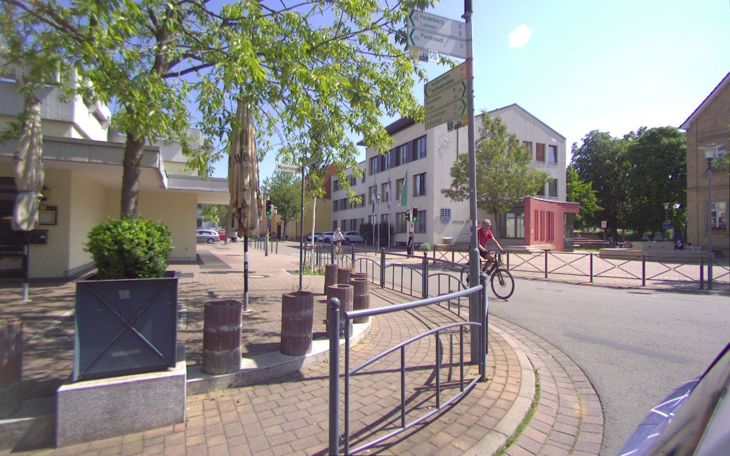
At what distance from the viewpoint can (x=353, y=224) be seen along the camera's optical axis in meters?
55.7

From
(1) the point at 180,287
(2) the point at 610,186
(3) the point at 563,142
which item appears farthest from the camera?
(2) the point at 610,186

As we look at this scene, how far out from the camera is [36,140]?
6.58 metres

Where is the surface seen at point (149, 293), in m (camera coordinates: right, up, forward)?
(-4.17, -1.34, 7.47)

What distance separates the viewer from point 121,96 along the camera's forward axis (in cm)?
332

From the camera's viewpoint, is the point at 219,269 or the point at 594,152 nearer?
the point at 219,269

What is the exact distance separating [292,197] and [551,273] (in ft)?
148

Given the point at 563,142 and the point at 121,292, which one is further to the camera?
the point at 563,142

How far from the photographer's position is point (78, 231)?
1059 cm

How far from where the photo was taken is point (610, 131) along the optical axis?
162ft

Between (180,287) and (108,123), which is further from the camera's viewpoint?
(108,123)

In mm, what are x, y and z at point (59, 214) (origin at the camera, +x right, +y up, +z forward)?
(-7668, 230, 9640)

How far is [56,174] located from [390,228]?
29929mm

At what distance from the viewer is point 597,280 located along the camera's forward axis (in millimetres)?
13975

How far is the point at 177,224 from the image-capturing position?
1509cm

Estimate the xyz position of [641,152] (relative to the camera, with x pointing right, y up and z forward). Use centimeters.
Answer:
(3217, 778, 4309)

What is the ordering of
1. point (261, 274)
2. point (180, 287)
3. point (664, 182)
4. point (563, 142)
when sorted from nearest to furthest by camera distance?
point (180, 287) < point (261, 274) < point (563, 142) < point (664, 182)

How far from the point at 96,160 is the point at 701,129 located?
37814 mm

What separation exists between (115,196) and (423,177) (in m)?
26.8

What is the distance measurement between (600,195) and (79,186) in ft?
171

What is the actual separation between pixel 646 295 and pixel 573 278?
4.51m

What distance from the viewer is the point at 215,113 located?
3.59m

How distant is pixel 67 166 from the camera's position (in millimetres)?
9149
